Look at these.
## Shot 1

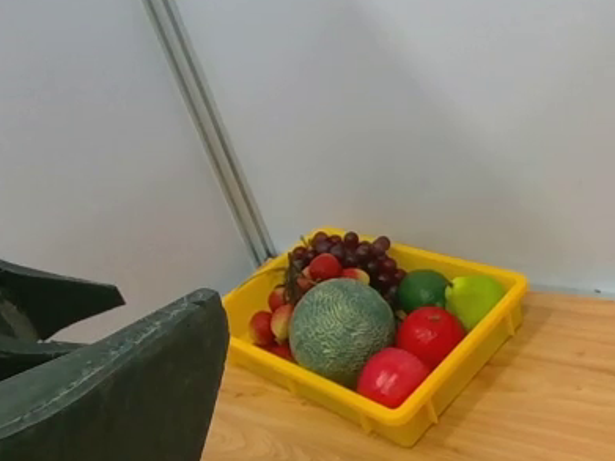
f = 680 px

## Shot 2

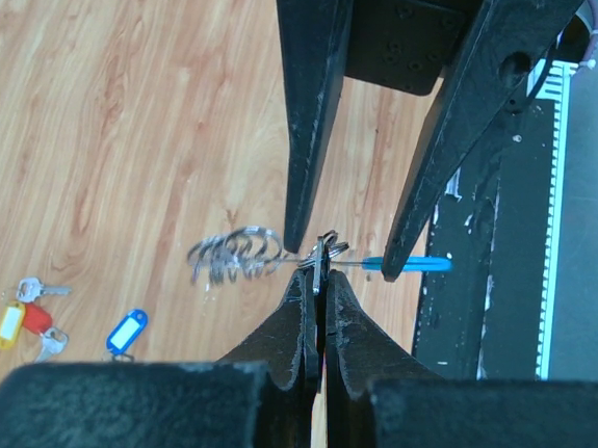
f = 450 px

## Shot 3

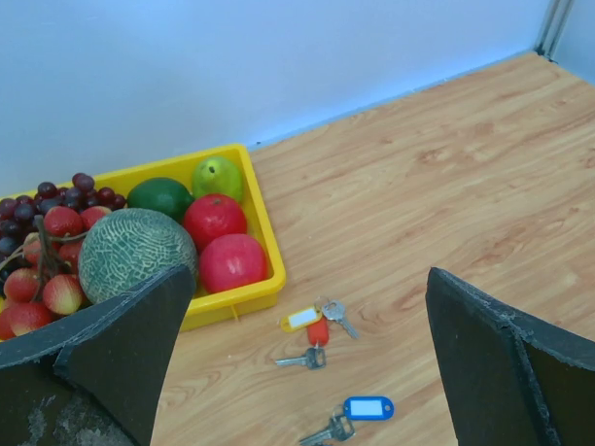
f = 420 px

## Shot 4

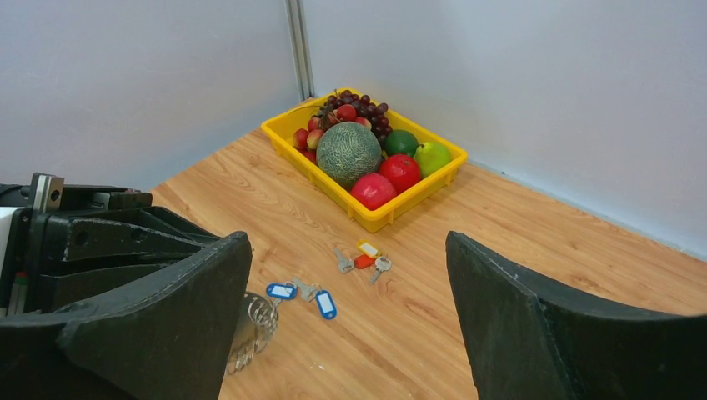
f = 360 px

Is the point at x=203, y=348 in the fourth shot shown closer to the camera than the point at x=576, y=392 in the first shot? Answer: yes
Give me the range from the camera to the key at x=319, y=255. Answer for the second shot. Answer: 0.134 m
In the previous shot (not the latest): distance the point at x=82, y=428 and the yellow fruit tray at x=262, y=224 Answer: 0.409 m
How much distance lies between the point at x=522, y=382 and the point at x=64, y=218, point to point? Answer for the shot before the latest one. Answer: 0.473 m
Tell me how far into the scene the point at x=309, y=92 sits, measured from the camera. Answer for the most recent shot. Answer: 1.002 m
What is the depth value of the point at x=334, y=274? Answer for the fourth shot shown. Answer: 0.565 m
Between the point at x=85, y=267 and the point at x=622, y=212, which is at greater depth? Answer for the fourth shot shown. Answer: the point at x=622, y=212
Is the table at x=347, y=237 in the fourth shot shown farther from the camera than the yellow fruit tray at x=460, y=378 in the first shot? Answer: no
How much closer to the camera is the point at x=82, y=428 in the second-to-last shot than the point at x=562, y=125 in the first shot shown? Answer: 0.632 m
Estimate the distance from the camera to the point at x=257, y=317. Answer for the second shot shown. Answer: 0.451 m
